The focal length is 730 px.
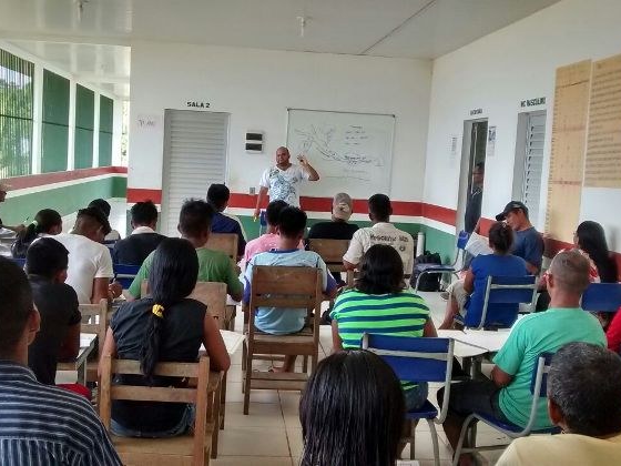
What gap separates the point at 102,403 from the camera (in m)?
2.65

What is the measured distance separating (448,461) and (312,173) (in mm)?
6412

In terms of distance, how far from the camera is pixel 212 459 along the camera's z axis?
3855 millimetres

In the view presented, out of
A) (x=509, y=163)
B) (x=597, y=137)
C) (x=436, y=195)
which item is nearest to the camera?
(x=597, y=137)

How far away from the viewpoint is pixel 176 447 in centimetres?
282

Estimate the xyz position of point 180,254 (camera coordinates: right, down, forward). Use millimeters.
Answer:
(-533, 88, 2996)

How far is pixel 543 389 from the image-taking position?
309 centimetres

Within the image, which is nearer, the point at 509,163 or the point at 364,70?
the point at 509,163

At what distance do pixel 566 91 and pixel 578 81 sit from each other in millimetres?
239

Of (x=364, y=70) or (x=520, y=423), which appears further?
(x=364, y=70)

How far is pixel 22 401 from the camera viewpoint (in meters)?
1.54

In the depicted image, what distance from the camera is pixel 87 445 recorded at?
156 centimetres

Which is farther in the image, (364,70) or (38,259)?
(364,70)

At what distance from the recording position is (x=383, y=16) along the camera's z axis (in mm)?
7760

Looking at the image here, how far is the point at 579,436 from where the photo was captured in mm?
1812

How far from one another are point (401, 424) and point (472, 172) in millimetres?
8216

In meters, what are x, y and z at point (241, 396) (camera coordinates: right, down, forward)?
(-0.47, 1.10, 4.93)

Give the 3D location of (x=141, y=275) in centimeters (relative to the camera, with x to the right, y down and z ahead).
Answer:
(-96, 24, 416)

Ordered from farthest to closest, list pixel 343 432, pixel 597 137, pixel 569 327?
pixel 597 137 → pixel 569 327 → pixel 343 432

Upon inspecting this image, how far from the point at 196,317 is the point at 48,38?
872 centimetres

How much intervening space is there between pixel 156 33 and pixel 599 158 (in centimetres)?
606

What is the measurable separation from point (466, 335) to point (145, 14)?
6.17 meters

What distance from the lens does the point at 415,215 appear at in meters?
11.0
